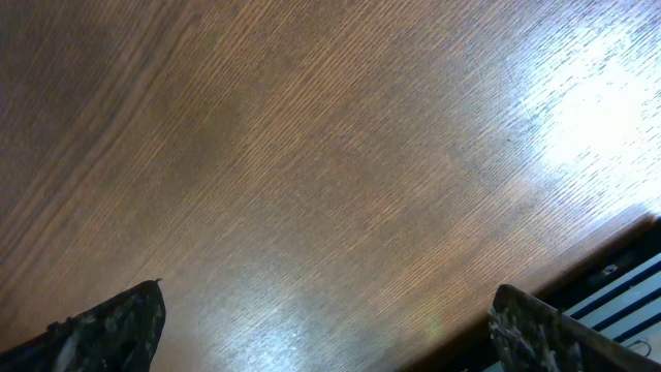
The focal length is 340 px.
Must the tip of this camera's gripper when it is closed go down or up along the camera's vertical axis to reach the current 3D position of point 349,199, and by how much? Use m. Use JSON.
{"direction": "up", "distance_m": 0.024}

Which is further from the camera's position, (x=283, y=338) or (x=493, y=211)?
(x=283, y=338)

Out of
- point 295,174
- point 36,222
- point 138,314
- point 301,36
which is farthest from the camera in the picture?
point 36,222

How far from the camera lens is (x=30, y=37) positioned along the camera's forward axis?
0.713ft

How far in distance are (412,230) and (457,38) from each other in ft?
0.435

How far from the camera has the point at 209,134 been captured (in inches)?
9.17

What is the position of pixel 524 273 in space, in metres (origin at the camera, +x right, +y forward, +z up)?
(0.152, 0.257, -0.069)

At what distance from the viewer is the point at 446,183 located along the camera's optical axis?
0.770 ft

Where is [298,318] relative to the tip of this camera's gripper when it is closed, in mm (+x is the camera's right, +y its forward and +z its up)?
(-24, 193, -81)

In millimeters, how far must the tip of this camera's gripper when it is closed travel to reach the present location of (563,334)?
55

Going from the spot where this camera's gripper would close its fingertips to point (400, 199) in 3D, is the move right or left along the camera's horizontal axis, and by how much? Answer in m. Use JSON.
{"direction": "right", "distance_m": 0.052}

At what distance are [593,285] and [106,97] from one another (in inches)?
14.57

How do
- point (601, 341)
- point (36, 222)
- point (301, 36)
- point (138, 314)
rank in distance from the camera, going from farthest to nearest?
1. point (36, 222)
2. point (301, 36)
3. point (138, 314)
4. point (601, 341)

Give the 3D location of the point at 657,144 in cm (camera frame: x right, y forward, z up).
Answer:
(21.4, 21.6, 2.6)

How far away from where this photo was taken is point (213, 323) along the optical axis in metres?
0.296

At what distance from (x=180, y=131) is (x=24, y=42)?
0.113 meters

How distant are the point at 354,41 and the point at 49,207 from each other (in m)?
0.267

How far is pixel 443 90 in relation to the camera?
0.212 metres

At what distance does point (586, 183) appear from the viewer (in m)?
0.228

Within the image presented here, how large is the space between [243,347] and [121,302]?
257mm

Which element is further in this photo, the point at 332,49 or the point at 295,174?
the point at 295,174

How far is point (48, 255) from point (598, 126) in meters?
0.428

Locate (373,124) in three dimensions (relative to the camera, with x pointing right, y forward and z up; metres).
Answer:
(0.030, 0.223, 0.040)

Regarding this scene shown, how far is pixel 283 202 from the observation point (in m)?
0.248

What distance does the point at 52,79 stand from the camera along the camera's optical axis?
226 mm

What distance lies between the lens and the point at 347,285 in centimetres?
27.2
